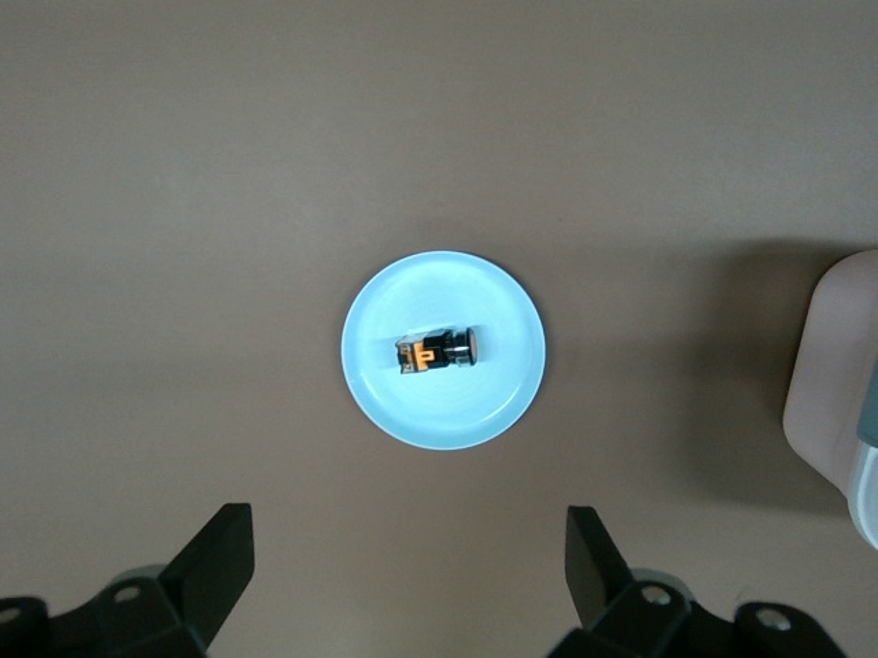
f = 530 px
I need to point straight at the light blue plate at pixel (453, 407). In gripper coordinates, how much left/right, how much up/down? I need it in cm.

Aligning the claw with the light blue plate at pixel (453, 407) in the gripper's own frame takes 1.9 cm to the right and 3.7 cm down.

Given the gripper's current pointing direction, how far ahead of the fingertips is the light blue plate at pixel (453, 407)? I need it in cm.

In the pointing direction, the distance still to close between the jaws and the light blue plate at pixel (453, 407) is 34.0 cm.

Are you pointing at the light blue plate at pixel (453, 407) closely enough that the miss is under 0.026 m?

No

